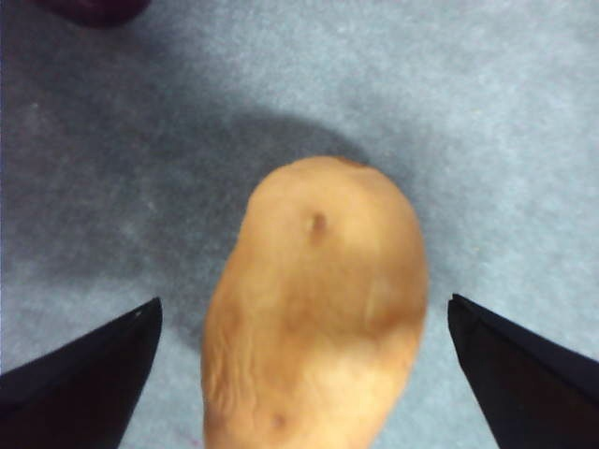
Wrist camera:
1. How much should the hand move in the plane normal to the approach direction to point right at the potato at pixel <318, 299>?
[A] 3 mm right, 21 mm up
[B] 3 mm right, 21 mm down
A
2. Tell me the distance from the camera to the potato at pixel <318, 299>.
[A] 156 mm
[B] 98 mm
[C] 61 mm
B
